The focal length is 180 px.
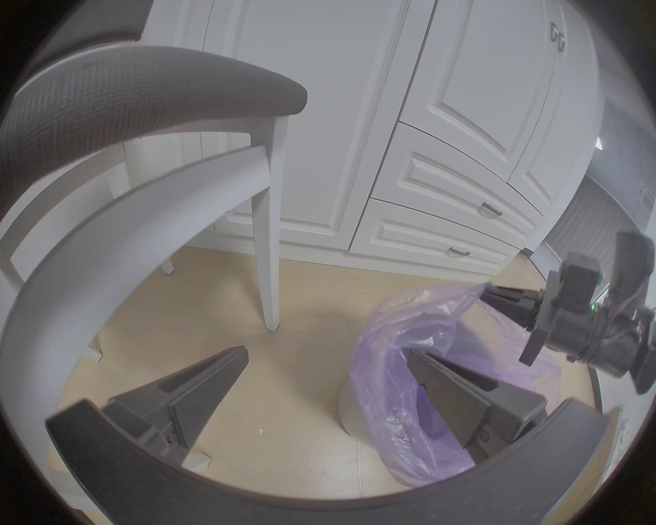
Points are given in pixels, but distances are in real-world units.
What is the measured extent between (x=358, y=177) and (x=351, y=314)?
1.159 ft

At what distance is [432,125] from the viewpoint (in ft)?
0.911

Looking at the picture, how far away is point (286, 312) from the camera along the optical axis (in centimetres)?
44.4

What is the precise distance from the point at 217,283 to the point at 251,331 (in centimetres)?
18.0

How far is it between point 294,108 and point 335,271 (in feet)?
1.646

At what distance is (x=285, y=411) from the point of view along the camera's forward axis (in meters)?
0.285

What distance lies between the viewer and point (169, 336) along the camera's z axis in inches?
12.46

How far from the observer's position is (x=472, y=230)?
0.473m

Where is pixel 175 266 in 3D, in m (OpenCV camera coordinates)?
(-0.470, 0.009, 0.450)

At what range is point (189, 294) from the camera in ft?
1.331

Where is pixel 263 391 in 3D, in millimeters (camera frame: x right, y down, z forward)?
(-128, 262, 303)

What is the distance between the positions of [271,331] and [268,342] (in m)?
0.030

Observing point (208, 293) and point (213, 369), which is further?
point (208, 293)

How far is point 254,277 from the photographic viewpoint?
1.633 ft

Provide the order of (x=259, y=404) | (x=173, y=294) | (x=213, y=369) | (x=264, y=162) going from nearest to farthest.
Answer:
1. (x=213, y=369)
2. (x=264, y=162)
3. (x=259, y=404)
4. (x=173, y=294)

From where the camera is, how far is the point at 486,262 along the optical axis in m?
0.593

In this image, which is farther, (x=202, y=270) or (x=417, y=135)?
(x=202, y=270)

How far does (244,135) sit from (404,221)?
44.2 cm

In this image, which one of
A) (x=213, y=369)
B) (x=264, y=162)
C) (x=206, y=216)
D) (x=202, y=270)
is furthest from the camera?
(x=202, y=270)

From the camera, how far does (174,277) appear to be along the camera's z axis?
0.424 m

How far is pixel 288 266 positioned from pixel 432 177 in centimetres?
47.3

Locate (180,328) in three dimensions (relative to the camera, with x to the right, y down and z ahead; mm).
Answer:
(-351, 158, 338)

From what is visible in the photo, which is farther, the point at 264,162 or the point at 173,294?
the point at 173,294
